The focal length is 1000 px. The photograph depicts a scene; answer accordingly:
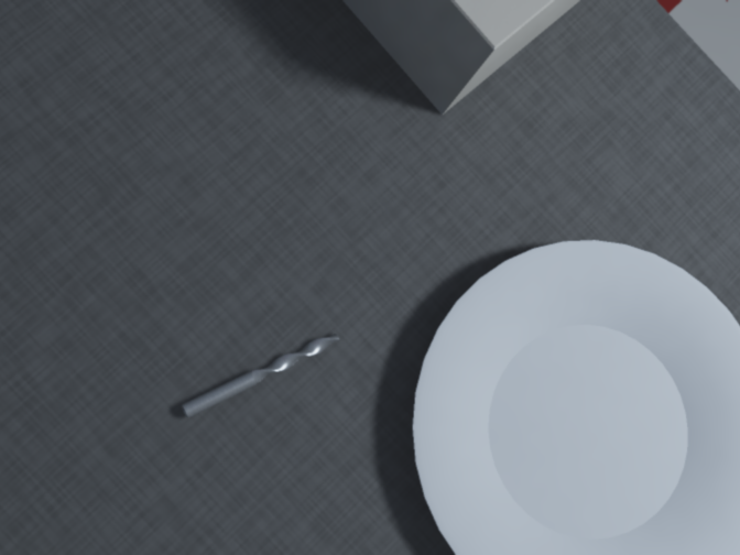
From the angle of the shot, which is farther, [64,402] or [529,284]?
[529,284]

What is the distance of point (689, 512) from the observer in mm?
435

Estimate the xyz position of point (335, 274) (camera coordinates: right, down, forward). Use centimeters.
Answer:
(-1.5, -0.1, 43.1)

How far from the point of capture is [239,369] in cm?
41.6

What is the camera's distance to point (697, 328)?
0.45 m

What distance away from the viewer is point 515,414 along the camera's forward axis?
0.43 metres

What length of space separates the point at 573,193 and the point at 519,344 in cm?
7.7

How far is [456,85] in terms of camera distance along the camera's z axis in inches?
16.63

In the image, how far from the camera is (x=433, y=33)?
16.05 inches

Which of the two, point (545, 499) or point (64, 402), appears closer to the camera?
point (64, 402)

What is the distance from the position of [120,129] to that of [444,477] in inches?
7.88

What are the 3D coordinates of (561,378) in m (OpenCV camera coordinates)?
(0.084, 0.044, 0.438)

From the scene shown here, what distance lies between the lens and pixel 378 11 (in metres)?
0.43

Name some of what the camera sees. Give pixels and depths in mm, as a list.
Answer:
- plate [594, 412]: 439 mm

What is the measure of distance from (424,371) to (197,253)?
10.8cm

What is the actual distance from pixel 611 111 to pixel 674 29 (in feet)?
0.18

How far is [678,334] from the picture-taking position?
1.464 ft
